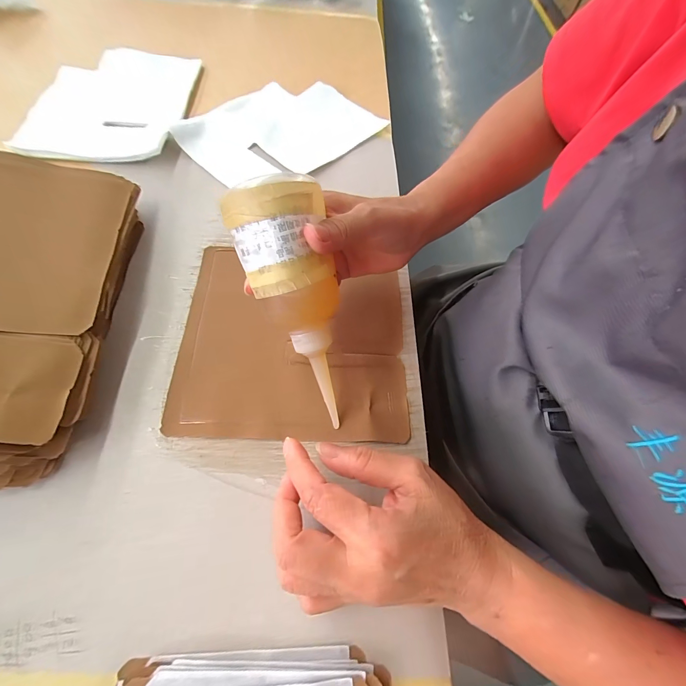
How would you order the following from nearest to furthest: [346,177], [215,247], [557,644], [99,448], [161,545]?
1. [557,644]
2. [161,545]
3. [99,448]
4. [215,247]
5. [346,177]

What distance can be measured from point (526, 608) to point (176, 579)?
211 mm

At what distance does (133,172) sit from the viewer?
15.07 inches

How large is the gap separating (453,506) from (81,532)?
0.245 metres

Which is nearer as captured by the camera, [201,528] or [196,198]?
[201,528]

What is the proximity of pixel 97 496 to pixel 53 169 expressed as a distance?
30.2 cm

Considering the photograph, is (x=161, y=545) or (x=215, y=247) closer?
(x=161, y=545)

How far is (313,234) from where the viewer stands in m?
0.200

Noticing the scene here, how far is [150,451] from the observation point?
0.250 m

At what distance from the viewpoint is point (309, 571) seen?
17.6cm

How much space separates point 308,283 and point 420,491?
0.143 m

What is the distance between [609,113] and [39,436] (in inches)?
16.46

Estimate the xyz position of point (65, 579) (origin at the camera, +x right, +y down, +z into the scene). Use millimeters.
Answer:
(-176, 150, 211)

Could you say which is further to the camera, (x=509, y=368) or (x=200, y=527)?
(x=509, y=368)

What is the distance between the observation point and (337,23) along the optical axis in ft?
2.032

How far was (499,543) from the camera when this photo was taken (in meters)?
0.202

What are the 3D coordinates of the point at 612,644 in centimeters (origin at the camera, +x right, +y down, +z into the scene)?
(14.1, 15.8, 17.4)

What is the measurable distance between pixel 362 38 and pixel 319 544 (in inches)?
35.02

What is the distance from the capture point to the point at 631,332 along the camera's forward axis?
0.164m

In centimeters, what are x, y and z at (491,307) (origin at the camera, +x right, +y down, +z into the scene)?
(13.5, -3.2, 30.4)

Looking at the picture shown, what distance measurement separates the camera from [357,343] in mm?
300

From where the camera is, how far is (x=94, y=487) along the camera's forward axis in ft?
0.777

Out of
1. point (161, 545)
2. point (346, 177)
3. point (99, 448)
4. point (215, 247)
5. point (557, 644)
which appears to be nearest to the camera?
point (557, 644)
